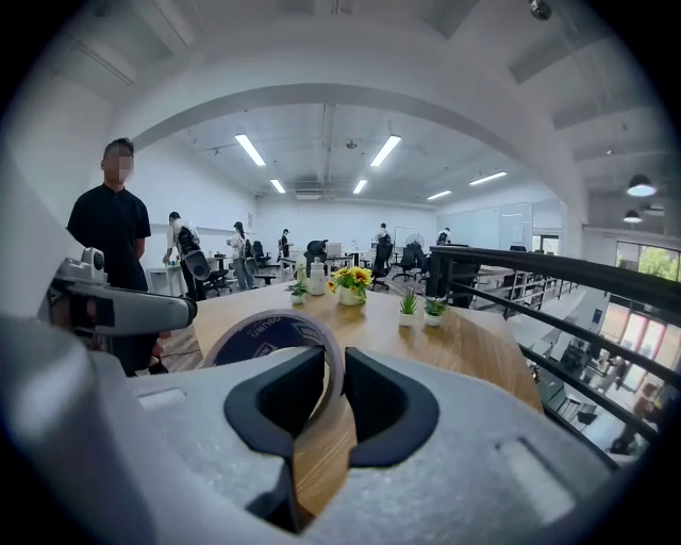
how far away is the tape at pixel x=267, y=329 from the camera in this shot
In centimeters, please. Its depth is about 12.5 centimeters.
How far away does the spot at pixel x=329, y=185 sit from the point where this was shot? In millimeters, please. Estimated at 5525 millimeters.
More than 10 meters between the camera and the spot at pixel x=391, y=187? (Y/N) N
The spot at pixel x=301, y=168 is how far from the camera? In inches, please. About 175.7 inches from the camera.
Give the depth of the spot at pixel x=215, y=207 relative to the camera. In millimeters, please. About 3661 millimeters.
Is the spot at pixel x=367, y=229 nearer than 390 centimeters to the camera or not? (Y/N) N
